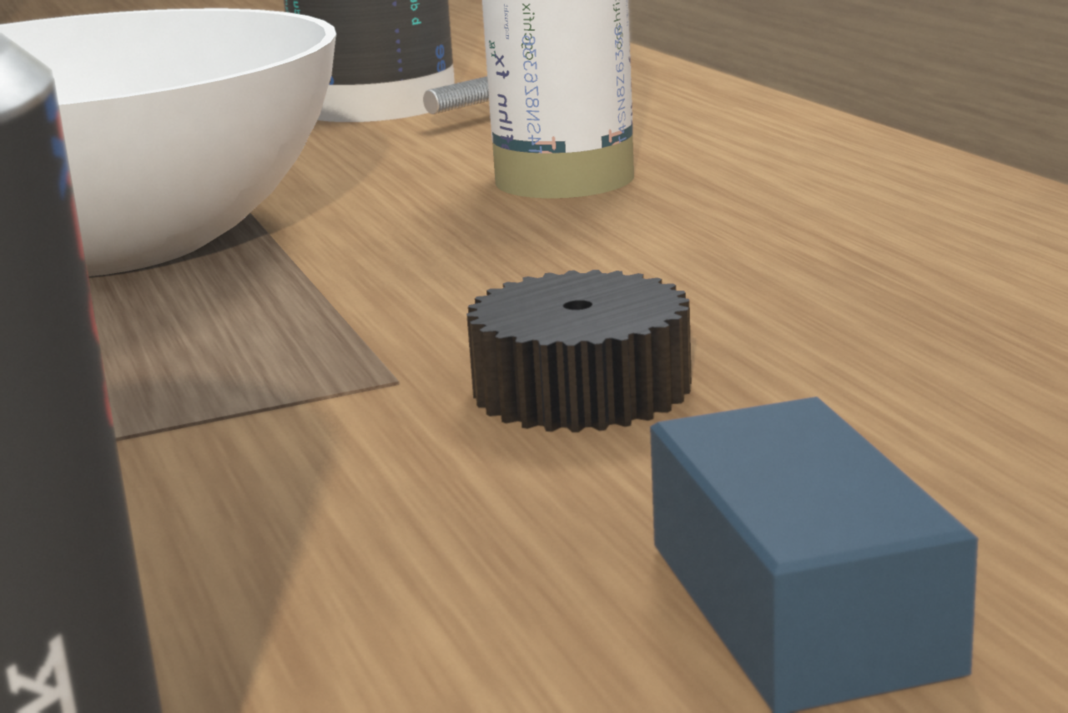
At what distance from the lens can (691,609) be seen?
266mm

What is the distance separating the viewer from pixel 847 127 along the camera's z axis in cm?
57.7

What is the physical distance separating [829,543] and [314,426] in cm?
15.0

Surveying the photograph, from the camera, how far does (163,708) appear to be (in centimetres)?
24.8

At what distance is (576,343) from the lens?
1.084ft

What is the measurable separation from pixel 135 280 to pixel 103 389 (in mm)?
271

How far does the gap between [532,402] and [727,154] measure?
23.7 cm

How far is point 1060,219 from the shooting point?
17.99 inches

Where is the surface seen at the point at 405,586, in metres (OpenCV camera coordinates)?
(-0.023, 0.041, 0.279)

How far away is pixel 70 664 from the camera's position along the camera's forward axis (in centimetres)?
17.9

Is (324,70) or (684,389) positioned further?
(324,70)

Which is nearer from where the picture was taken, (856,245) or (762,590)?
(762,590)

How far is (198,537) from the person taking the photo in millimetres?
302

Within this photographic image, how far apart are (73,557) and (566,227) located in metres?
0.313

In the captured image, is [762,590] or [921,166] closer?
[762,590]

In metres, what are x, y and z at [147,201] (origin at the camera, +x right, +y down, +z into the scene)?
(-0.105, -0.042, 0.425)

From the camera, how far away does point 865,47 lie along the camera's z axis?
4000 mm

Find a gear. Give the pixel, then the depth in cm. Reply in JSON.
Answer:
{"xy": [580, 350], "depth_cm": 33.2}
